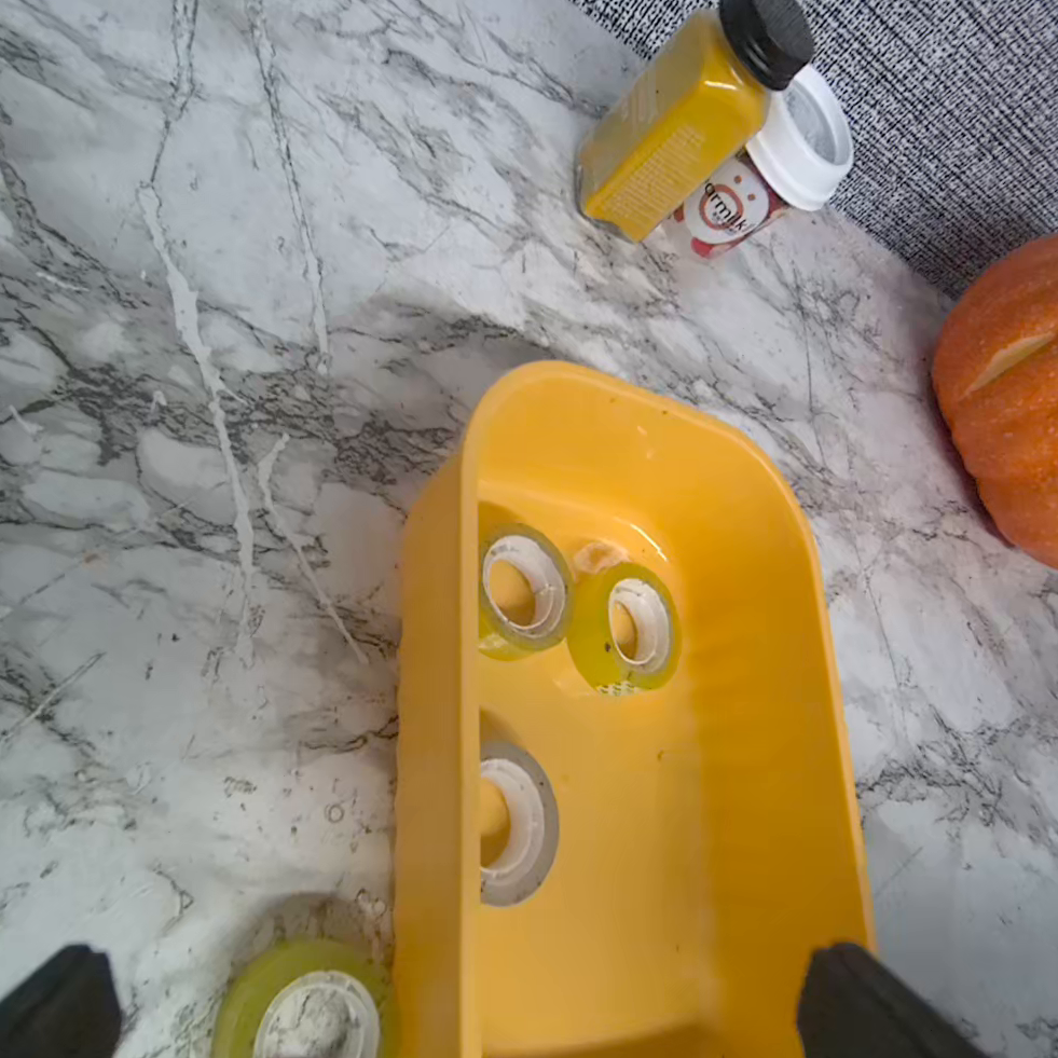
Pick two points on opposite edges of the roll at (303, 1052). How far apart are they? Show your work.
Real size ~ 4.7 cm
Edge pixels: (213, 1052), (394, 1052)
Size in pixels = 394 - 213 = 181 px
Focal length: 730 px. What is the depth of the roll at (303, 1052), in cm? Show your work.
Depth = focal length * real size / size in pixels = 730 * 4.7 / 181 = 19.0 cm
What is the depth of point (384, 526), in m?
0.254
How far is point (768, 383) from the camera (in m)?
0.401
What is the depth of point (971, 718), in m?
0.428
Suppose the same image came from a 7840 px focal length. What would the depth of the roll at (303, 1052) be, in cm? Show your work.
Depth = focal length * real size / size in pixels = 7840 * 4.7 / 181 = 203.6 cm
